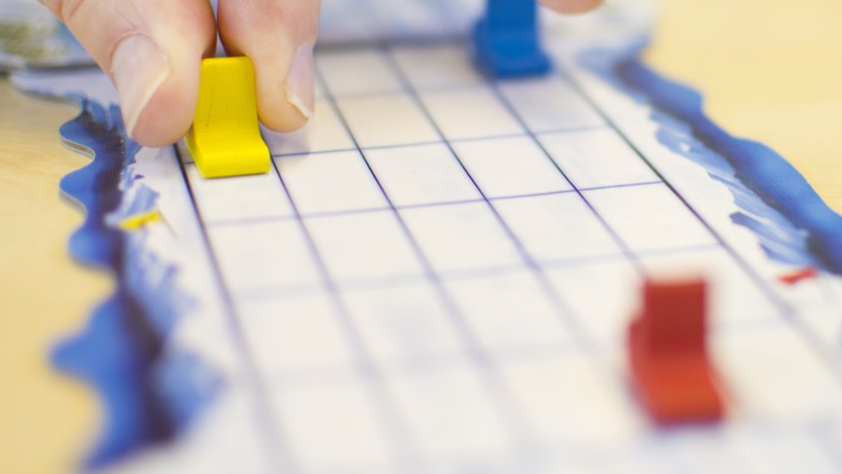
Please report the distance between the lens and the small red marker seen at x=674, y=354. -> 9.1 inches.
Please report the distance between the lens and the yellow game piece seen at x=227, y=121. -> 11.4 inches.
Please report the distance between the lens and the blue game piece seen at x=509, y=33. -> 13.3 inches.
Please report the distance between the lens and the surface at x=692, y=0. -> 15.1 inches.
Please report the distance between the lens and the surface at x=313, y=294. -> 9.7 inches.
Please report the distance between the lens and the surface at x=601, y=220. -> 10.6 inches.
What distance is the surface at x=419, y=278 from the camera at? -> 10.0 inches.
